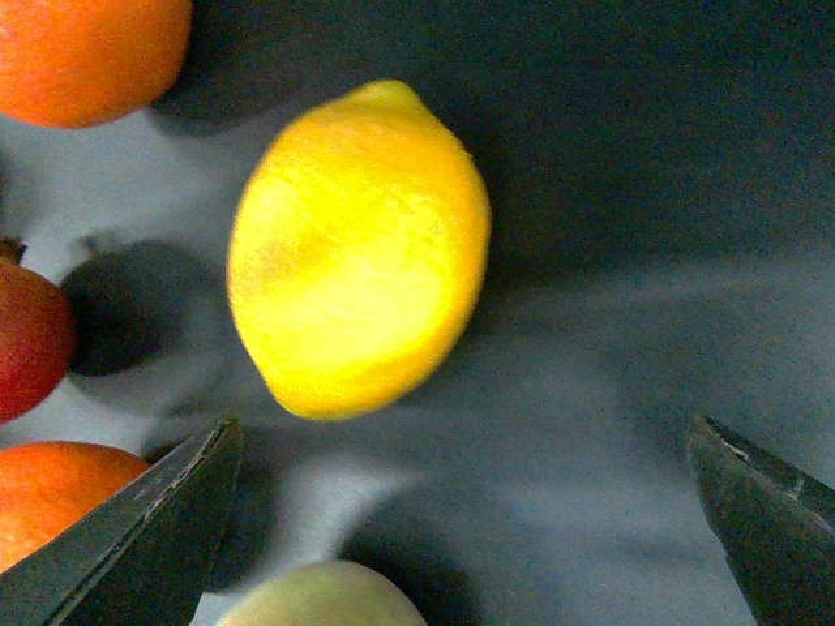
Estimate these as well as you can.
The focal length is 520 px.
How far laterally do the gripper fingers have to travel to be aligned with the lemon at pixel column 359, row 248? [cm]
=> left: 2.1
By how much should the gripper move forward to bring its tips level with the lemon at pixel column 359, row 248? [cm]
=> 3.0
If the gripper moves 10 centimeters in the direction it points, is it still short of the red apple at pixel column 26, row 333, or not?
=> no
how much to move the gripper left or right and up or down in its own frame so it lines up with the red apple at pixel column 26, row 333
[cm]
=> left: 15.1; down: 2.9
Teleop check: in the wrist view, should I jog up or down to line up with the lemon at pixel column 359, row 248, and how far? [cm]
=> up: 2.6
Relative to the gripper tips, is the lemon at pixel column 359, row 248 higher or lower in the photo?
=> higher
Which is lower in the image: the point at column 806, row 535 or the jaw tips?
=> the point at column 806, row 535
